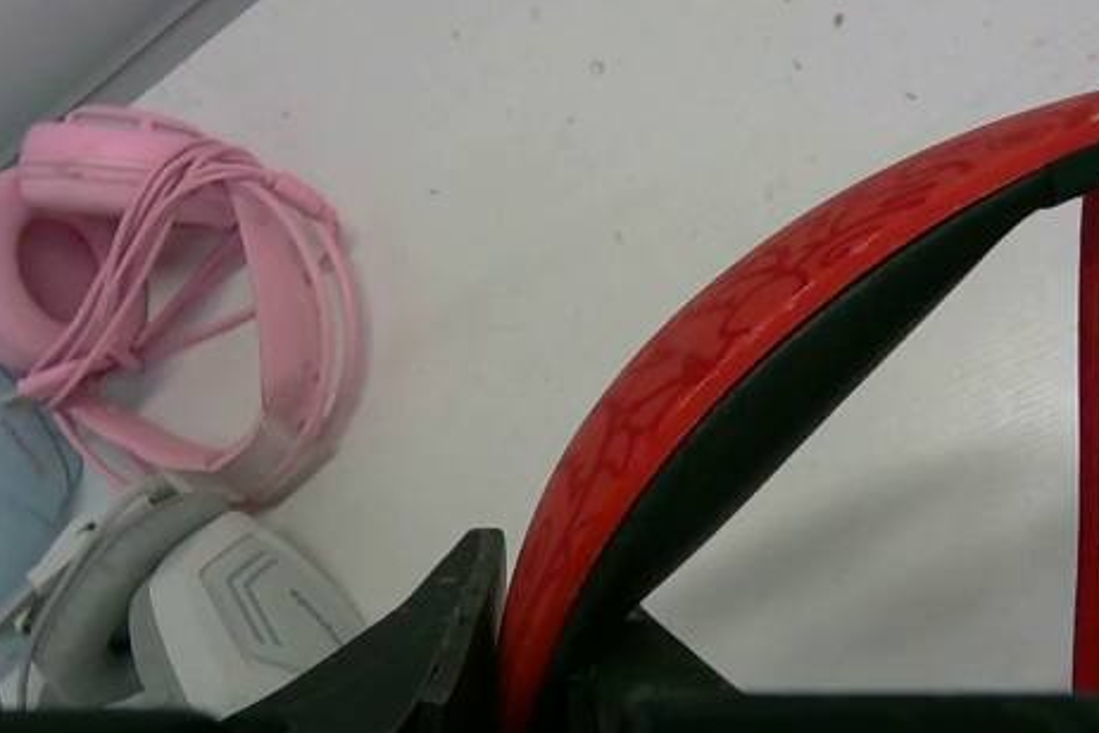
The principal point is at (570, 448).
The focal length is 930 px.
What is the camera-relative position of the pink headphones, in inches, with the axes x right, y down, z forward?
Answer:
[-10.4, -3.9, 18.4]
